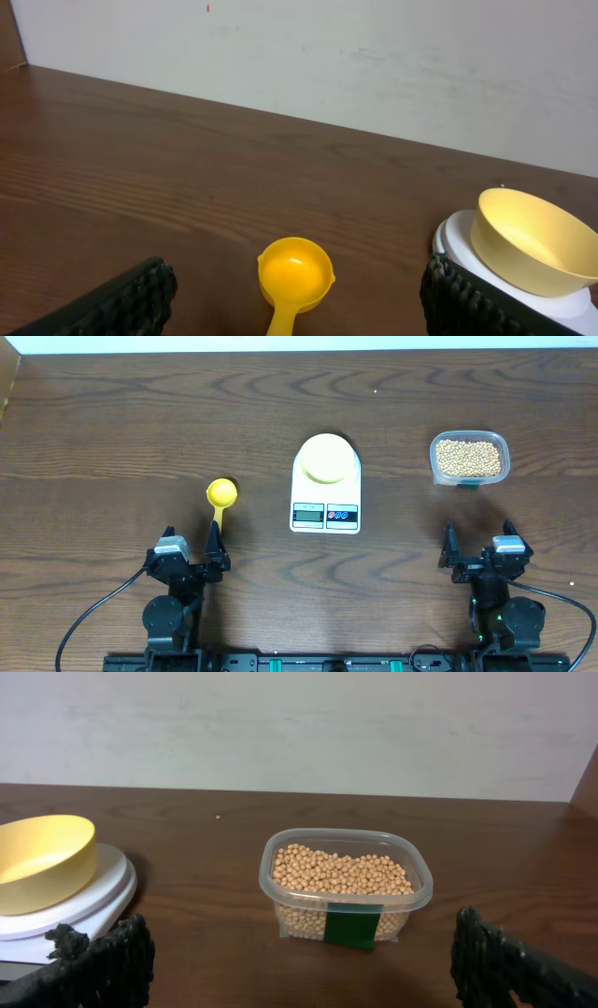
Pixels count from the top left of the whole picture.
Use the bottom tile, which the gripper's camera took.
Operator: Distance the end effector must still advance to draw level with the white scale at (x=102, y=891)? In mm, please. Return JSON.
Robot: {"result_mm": 180}
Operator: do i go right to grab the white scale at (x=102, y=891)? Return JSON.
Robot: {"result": false}
